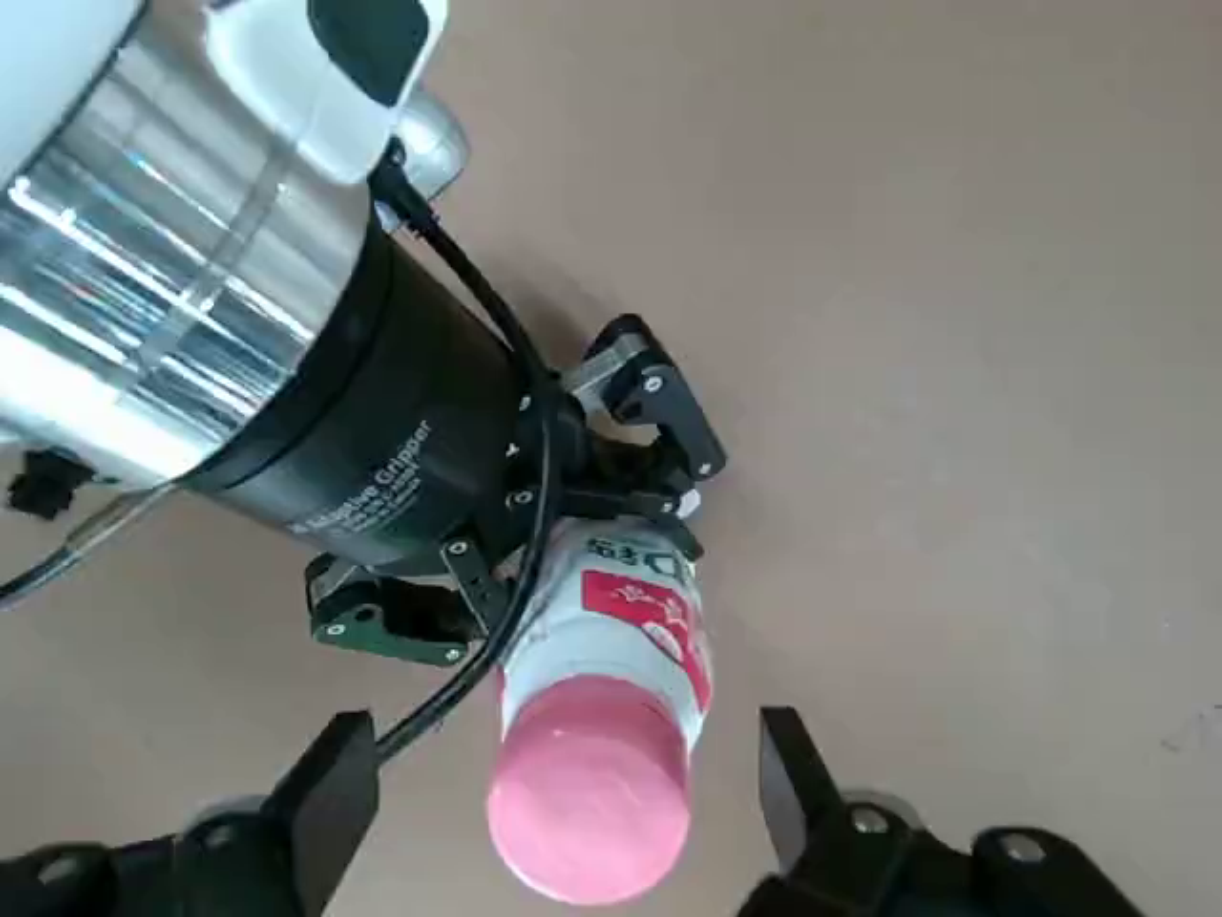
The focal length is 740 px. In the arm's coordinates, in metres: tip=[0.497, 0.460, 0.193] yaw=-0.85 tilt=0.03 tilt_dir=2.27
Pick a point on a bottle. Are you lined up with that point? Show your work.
Bottle: pixel (608, 677)
Spot straight below the gripper: (573, 720)
Gap right in the picture ≈ 0.008 m
Gap up in the picture ≈ 0.008 m
Picture right, in the arm's axes = (cos(yaw), sin(yaw)) = (cos(-0.85), sin(-0.85)) = (0.660, -0.751)
Picture up, in the arm's axes = (-sin(yaw), cos(yaw)) = (0.751, 0.660)
Move = gap right × picture right + gap up × picture up = 0.008 × (0.660, -0.751) + 0.008 × (0.751, 0.660) = (0.011, -0.001) m
New position = tip + move = (0.497, 0.460) + (0.011, -0.001) = (0.508, 0.459) m
Distance to move = √(0.011² + (-0.001)²) = 0.011 m
Lined up (within 0.02 m)? 0.011 < 0.02, so yes
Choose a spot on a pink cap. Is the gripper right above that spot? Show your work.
Pink cap: pixel (587, 801)
Spot straight below the gripper: (573, 720)
Gap right in the picture ≈ 0.005 m
Gap up in the picture ≈ -0.008 m
Picture right, in the arm's axes = (cos(yaw), sin(yaw)) = (cos(-0.85), sin(-0.85)) = (0.660, -0.751)
Picture up, in the arm's axes = (-sin(yaw), cos(yaw)) = (0.751, 0.660)
Move = gap right × picture right + gap up × picture up = 0.005 × (0.660, -0.751) + (-0.008) × (0.751, 0.660) = (-0.003, -0.009) m
New position = tip + move = (0.497, 0.460) + (-0.003, -0.009) = (0.494, 0.451) m
Distance to move = √((-0.003)² + (-0.009)²) = 0.009 m
Lined up (within 0.02 m)? 0.009 < 0.02, so yes
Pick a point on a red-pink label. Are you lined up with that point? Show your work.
Red-pink label: pixel (646, 606)
Spot straight below the gripper: (573, 720)
Gap right in the picture ≈ 0.016 m
Gap up in the picture ≈ 0.014 m
Picture right, in the arm's axes = (cos(yaw), sin(yaw)) = (cos(-0.85), sin(-0.85)) = (0.660, -0.751)
Picture up, in the arm's axes = (-sin(yaw), cos(yaw)) = (0.751, 0.660)
Move = gap right × picture right + gap up × picture up = 0.016 × (0.660, -0.751) + 0.014 × (0.751, 0.660) = (0.021, -0.003) m
New position = tip + move = (0.497, 0.460) + (0.021, -0.003) = (0.518, 0.457) m
Distance to move = √(0.021² + (-0.003)²) = 0.021 m
Lined up (within 0.02 m)? 0.021 ≥ 0.02, so no
